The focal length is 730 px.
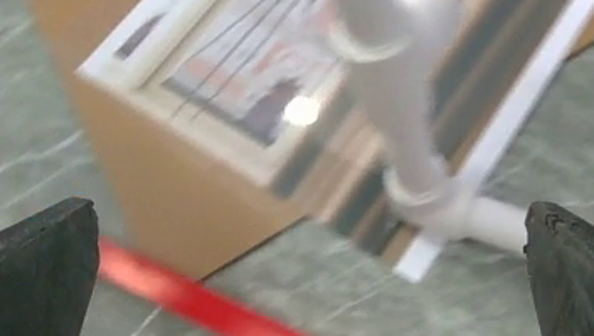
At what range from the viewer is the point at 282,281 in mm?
448

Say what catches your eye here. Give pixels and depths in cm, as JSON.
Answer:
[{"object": "backing board", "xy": [148, 161], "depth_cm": 50.1}]

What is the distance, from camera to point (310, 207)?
46.0cm

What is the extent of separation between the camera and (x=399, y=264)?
1.420 feet

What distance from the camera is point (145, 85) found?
1.738 ft

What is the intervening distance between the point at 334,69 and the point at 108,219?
7.11 inches

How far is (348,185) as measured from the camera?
0.460 m

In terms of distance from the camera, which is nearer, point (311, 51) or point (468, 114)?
point (468, 114)

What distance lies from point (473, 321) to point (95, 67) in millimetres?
326

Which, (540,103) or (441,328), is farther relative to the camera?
(540,103)

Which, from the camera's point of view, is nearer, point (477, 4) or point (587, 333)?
point (587, 333)

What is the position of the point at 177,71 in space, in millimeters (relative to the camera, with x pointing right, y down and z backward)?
(-85, -70, -529)

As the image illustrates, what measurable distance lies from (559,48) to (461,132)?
0.294ft

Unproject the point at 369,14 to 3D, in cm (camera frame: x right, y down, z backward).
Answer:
(2.7, -5.7, -26.7)

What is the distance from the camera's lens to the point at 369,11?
266 mm

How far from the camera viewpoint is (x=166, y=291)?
0.435 metres

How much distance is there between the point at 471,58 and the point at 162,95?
0.218 meters

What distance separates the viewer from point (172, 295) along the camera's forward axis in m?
0.432
